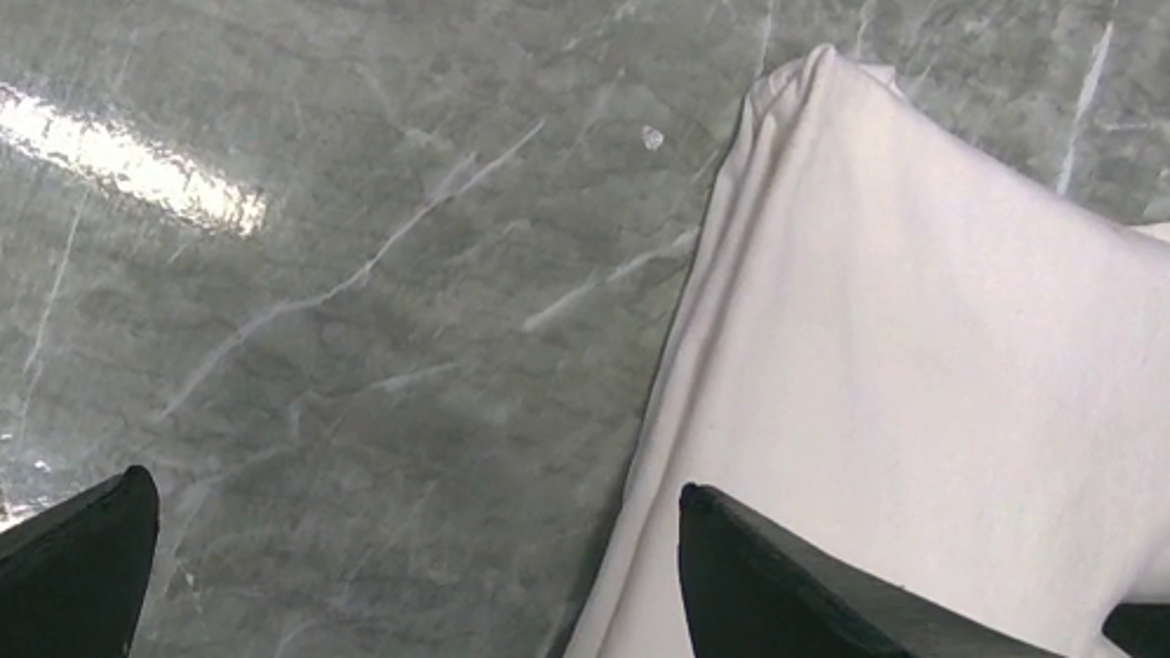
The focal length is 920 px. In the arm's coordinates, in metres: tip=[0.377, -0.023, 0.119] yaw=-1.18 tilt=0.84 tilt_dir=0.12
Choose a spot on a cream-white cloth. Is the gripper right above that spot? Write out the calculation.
Cream-white cloth: at (931, 363)
Where the gripper would land: (319, 426)
Offset right in the image ~ 0.179 m
Offset up in the image ~ 0.017 m
Image right, in the arm's axes = (cos(yaw), sin(yaw)) = (cos(-1.18), sin(-1.18)) = (0.381, -0.925)
Image up, in the arm's axes = (-sin(yaw), cos(yaw)) = (0.925, 0.381)
Move = offset right * image right + offset up * image up = 0.179 * (0.381, -0.925) + 0.017 * (0.925, 0.381) = (0.084, -0.159) m
New position = tip + move = (0.377, -0.023) + (0.084, -0.159) = (0.461, -0.182) m
Length of the move = sqrt(0.084**2 + (-0.159)**2) = 0.180 m
Lined up (within 0.02 m)? 0.180 >= 0.02, so no
